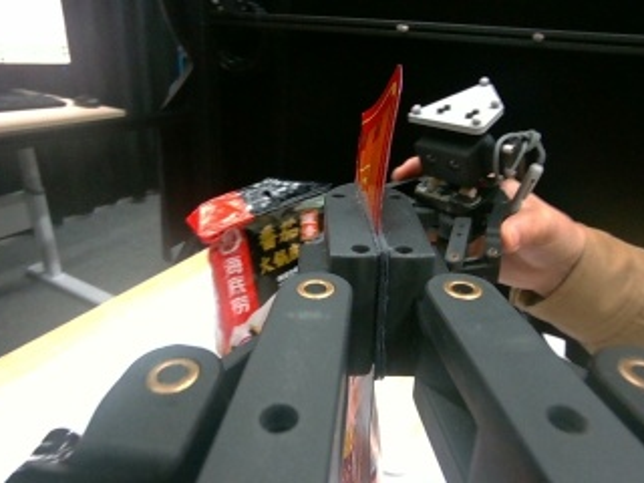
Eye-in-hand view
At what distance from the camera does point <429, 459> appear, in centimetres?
38.9 centimetres
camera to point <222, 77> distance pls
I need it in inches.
57.8 inches
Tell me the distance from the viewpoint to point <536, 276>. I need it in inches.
14.5 inches
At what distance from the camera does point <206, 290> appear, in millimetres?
637 millimetres
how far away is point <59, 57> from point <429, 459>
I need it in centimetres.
183.1 centimetres
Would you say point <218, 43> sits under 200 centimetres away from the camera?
Yes
